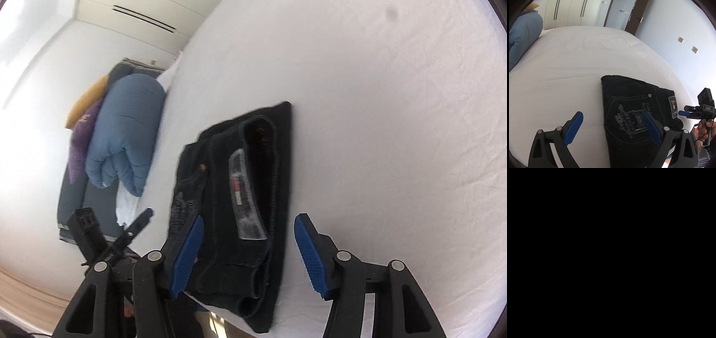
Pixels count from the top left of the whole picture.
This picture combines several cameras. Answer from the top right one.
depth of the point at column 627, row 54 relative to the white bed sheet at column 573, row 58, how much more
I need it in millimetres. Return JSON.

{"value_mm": 122}

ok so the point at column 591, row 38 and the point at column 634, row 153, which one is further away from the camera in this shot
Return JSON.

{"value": "point at column 591, row 38"}

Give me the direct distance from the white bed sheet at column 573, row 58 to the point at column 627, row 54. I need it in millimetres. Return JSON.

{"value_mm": 305}

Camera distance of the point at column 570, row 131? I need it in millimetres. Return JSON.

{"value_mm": 70}

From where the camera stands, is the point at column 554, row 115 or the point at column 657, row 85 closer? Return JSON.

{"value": "point at column 554, row 115"}

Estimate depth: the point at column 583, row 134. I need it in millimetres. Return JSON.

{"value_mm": 144}

